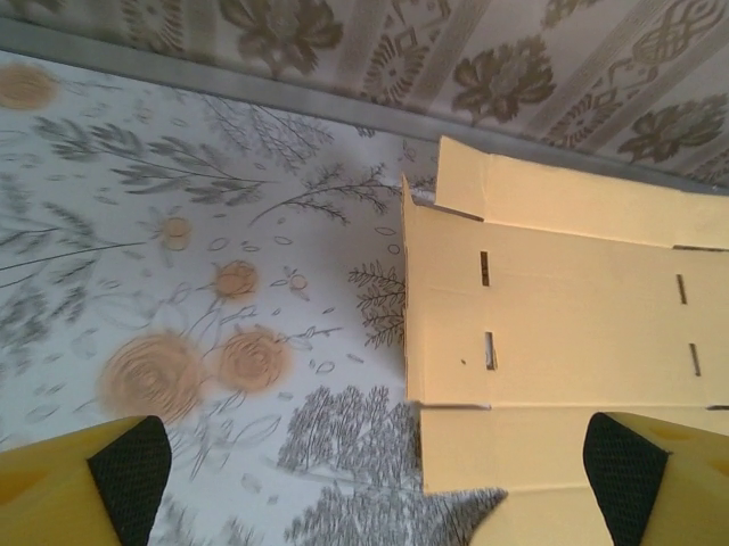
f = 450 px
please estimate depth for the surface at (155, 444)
3.5 inches
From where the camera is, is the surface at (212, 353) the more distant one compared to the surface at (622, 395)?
no
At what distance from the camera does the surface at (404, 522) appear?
7.6 inches
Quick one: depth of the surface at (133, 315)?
7.6 inches
